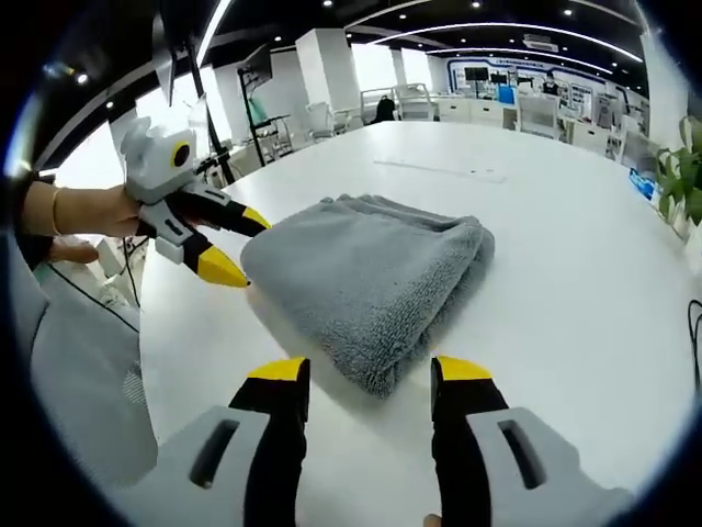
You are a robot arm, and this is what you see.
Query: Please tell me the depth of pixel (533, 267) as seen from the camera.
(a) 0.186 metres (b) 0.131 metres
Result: a
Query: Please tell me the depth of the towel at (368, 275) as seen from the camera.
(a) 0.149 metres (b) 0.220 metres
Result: a
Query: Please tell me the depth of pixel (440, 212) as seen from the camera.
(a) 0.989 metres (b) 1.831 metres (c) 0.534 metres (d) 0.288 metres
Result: d
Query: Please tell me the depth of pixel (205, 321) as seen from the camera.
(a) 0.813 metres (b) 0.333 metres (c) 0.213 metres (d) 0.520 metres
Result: c
